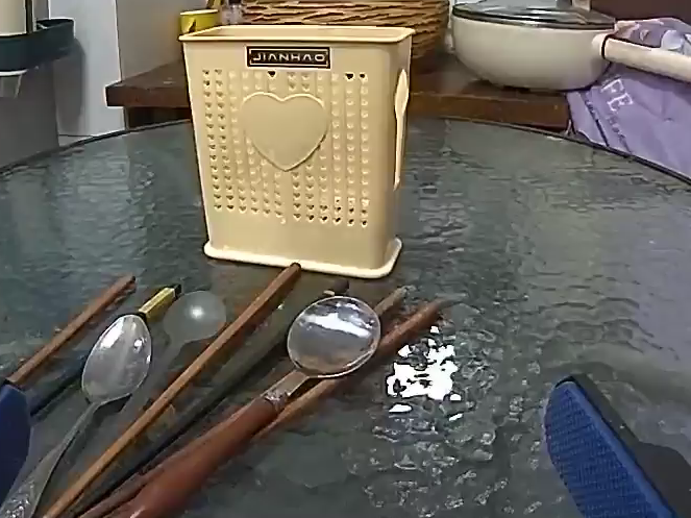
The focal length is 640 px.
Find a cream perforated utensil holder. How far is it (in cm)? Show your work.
Position in the image: (298, 155)
Edges: (196, 143), (403, 154)
Size in the image = √((403 − 196)² + (154 − 143)²) = 207 px
True size ≈ 13.6 cm
Distance from the camera = focal length × true size ÷ size in the image = 640 × 13.6 ÷ 207 = 42.0 cm
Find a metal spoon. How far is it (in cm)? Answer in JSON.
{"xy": [99, 394], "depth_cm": 30.0}
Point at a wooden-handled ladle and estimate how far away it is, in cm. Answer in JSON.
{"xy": [332, 341], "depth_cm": 31.1}
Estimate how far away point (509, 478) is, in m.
0.24
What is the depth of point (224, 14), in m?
1.35
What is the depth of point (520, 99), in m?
0.94
